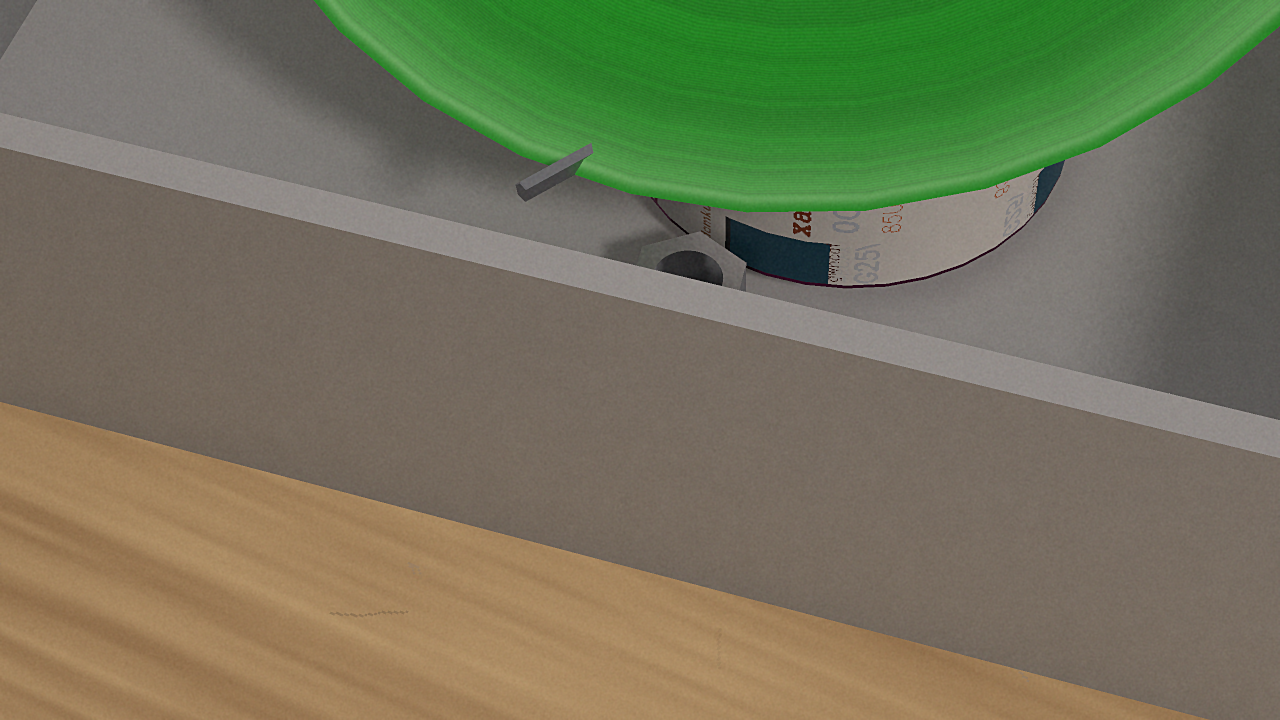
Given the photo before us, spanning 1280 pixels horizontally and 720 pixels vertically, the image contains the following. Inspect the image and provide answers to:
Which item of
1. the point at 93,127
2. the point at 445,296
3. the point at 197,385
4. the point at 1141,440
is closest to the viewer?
the point at 1141,440

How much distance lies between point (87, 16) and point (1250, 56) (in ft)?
0.75

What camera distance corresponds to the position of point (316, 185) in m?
0.54

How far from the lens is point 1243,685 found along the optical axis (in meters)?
0.46

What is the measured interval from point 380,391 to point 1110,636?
0.413ft

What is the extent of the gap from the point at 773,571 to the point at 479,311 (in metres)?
0.07

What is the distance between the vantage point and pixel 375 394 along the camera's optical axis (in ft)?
1.55

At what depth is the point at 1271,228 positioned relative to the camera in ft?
1.73

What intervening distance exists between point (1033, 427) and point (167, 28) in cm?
22.2

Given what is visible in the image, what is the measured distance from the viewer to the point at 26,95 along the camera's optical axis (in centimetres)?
55.4

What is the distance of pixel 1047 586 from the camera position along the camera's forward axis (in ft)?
1.49

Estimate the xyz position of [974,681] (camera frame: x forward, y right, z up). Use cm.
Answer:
(47.4, 5.6, -5.4)

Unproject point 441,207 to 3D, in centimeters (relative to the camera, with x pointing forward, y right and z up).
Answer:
(53.5, -3.7, 2.9)

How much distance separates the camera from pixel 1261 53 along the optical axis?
21.82 inches

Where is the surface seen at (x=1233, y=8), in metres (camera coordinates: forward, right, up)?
(0.478, 0.100, 0.059)

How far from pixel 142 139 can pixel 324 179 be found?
3.7cm

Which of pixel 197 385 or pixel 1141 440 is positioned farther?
pixel 197 385

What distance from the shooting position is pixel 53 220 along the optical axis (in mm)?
461

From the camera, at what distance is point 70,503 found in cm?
49.9

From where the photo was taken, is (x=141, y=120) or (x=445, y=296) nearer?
(x=445, y=296)

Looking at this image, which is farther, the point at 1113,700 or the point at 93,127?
the point at 93,127

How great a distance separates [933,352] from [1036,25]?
9.3 cm

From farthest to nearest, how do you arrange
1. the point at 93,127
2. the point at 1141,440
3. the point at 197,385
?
the point at 93,127
the point at 197,385
the point at 1141,440
